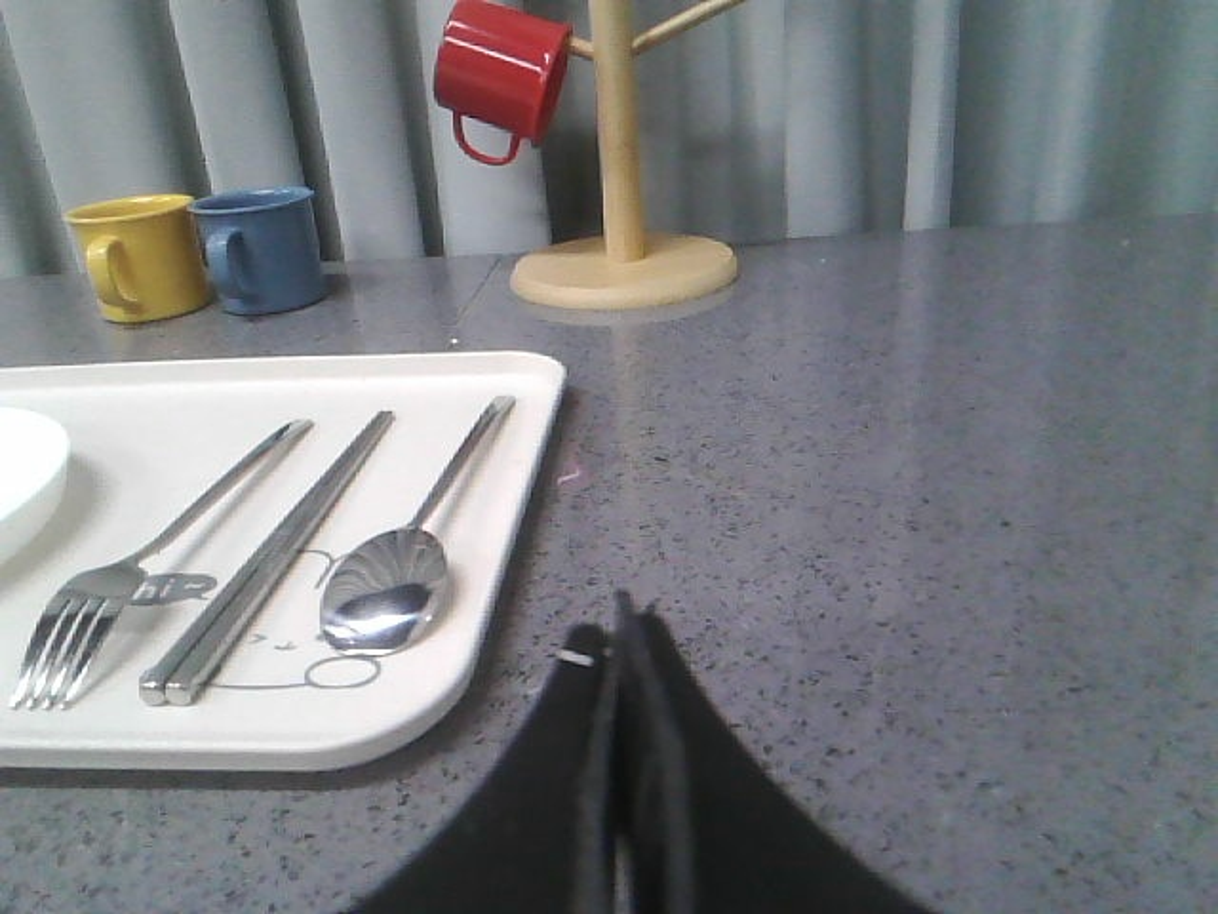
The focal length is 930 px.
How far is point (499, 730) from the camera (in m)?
0.236
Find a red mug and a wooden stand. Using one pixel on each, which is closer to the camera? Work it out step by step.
Red mug: pixel (499, 71), depth ≈ 54.6 cm
Wooden stand: pixel (623, 258), depth ≈ 60.9 cm
Comparison: 54.6 < 60.9
Closer to the camera: red mug
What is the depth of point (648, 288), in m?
0.562
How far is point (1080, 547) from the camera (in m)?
0.292
